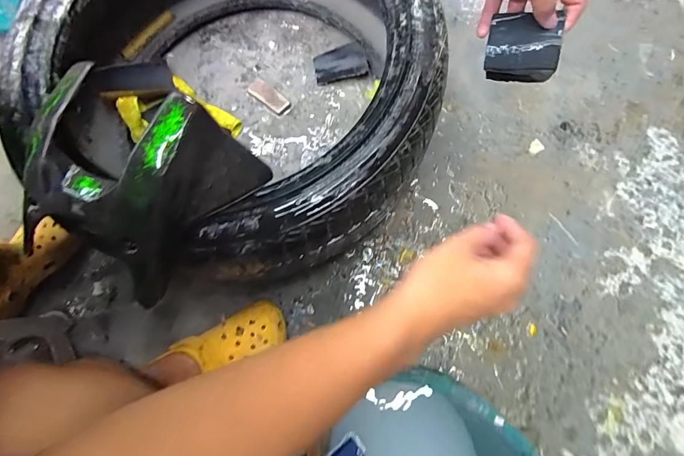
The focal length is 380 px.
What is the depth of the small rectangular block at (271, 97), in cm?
79.2
